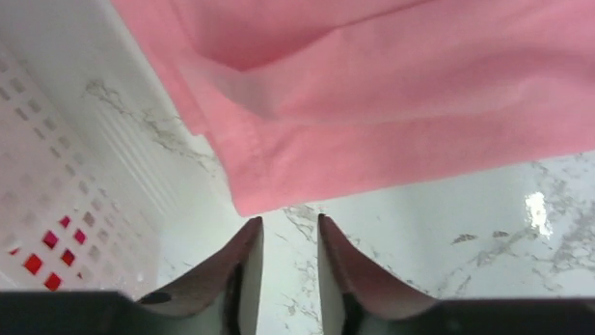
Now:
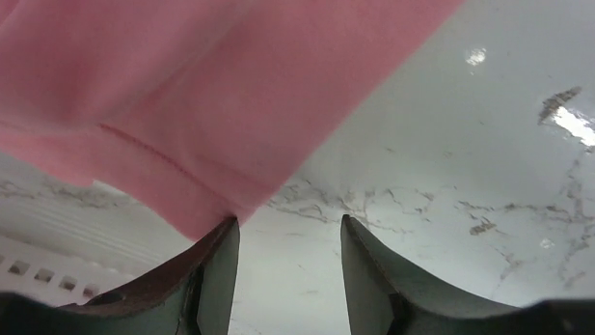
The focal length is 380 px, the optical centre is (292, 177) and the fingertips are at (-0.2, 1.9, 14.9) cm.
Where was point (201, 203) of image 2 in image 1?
[260, 189]
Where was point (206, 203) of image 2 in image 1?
[264, 190]
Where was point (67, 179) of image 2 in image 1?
[182, 123]
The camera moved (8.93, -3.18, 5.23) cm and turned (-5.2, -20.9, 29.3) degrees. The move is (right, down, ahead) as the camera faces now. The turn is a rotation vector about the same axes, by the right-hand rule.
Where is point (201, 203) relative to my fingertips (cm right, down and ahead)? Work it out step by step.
In image 1: (260, 189)
Lens distortion: small
Without the rotation = (260, 189) rotated by (5.2, 20.9, -29.3) degrees = (397, 134)
Shift in x = 397 - 201 = 196 px
Pixels from centre = 397 - 292 = 105 px
Depth = (focal length * move right - pixels from centre * move ahead) / shift = (380 * 8.93 - 105 * 5.23) / 196 = (3393.4 - 549.15) / 196 = 2844.25 / 196 = 14.5 cm
Right of the camera = (x - centre x) * depth / focal length = (201 - 292) * 14.5 / 380 = -3.5 cm
Down from the camera = (y - centre y) * depth / focal length = (203 - 177) * 14.5 / 380 = 1.0 cm
Offset = (right, down, depth) - fingertips = (-3.5, 1.0, 14.5) - (-0.2, 1.9, 14.9) = (-3.3, -0.9, -0.4) cm
Between the fingers? maybe
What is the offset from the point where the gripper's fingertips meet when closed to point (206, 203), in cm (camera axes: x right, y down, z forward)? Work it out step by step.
In image 1: (264, 190)
Lens distortion: small
Without the rotation = (264, 190) rotated by (5.2, 20.9, -29.3) degrees = (401, 133)
Shift in x = 401 - 206 = 195 px
Pixels from centre = 401 - 292 = 109 px
Depth = (focal length * move right - pixels from centre * move ahead) / shift = (380 * 8.93 - 109 * 5.23) / 195 = (3393.4 - 570.07) / 195 = 2823.33 / 195 = 14.5 cm
Right of the camera = (x - centre x) * depth / focal length = (206 - 292) * 14.5 / 380 = -3.3 cm
Down from the camera = (y - centre y) * depth / focal length = (203 - 177) * 14.5 / 380 = 1.0 cm
Offset = (right, down, depth) - fingertips = (-3.3, 1.0, 14.5) - (-0.2, 1.9, 14.9) = (-3.1, -0.9, -0.4) cm
Between the fingers? maybe
